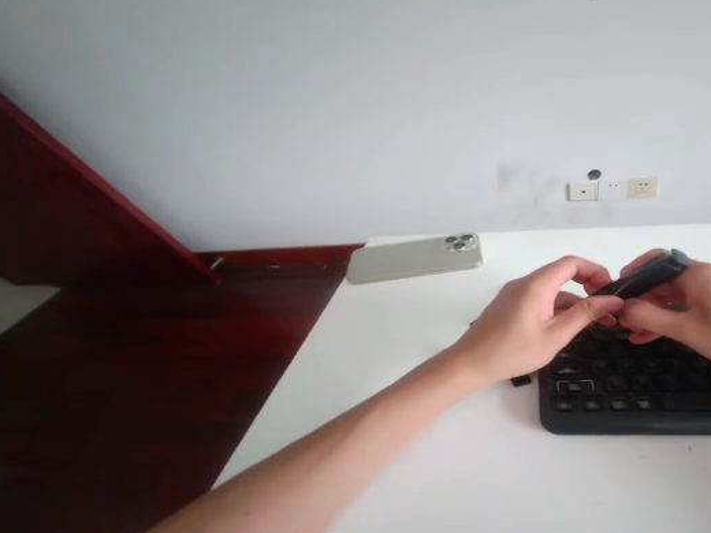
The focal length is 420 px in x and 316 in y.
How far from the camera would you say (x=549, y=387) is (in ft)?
0.976

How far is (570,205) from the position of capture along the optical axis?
1.262 meters

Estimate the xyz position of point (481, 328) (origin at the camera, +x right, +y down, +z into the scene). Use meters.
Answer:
(0.086, 0.057, 0.288)

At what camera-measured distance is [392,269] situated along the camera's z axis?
1.709ft

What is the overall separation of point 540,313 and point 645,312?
70 mm

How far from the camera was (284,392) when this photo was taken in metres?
0.416

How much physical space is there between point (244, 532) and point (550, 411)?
0.691 ft

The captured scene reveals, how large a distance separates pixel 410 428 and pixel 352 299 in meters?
0.250

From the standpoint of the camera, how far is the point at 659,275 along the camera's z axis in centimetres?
23.5

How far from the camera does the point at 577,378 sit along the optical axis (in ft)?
0.959

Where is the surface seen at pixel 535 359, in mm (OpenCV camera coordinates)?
(118, 82, 262)

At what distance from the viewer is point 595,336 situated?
31.1 cm

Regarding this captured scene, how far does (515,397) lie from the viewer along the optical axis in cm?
30.9

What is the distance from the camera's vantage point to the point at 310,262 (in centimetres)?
216.2

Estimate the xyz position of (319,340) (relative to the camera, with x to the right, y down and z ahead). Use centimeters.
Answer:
(-3.3, 9.9, 46.0)
